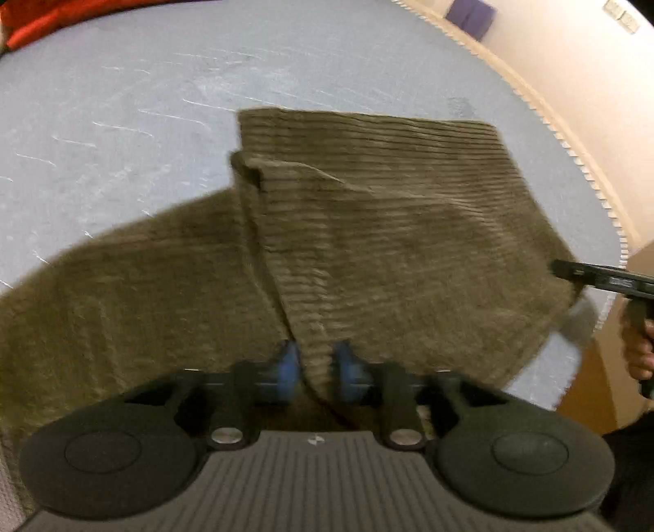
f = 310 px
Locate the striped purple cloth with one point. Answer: I don't see the striped purple cloth anywhere in the frame.
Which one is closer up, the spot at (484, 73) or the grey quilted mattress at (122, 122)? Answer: Pretty sure it's the grey quilted mattress at (122, 122).
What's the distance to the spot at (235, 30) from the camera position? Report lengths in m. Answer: It's roughly 0.397 meters from the lens.
